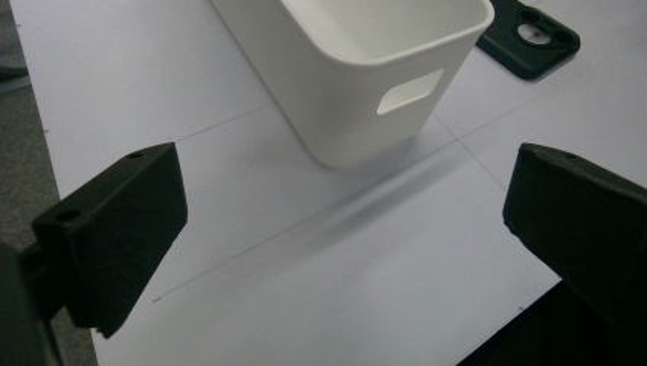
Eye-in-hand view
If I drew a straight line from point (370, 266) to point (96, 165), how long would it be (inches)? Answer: They're about 7.2 inches apart.
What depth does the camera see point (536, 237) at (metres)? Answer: Estimated at 0.082 metres.
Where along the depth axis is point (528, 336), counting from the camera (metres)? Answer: Its depth is about 0.176 metres.
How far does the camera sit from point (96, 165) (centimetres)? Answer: I'd estimate 20.9 centimetres.
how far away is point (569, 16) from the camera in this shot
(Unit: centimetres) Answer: Close to 33.1 centimetres.
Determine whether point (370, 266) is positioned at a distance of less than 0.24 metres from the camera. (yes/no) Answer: yes
